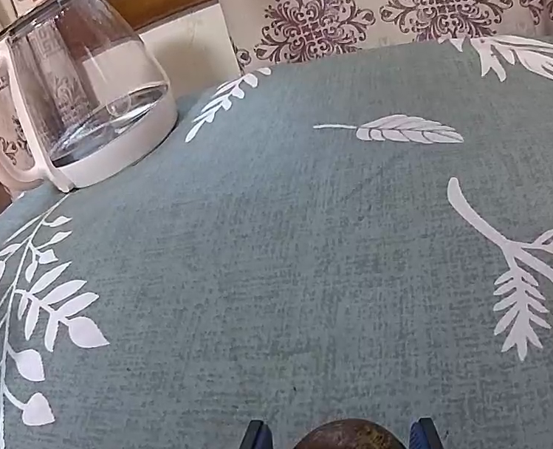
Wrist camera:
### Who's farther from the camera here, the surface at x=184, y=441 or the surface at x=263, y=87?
The surface at x=263, y=87, by depth.

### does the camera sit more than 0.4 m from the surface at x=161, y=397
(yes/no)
No.

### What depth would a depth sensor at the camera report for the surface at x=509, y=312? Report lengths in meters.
The camera is 0.148 m from the surface at x=509, y=312.

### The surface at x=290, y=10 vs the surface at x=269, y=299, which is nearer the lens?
That would be the surface at x=269, y=299.

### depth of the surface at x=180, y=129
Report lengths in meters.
The surface at x=180, y=129 sits about 0.439 m away.

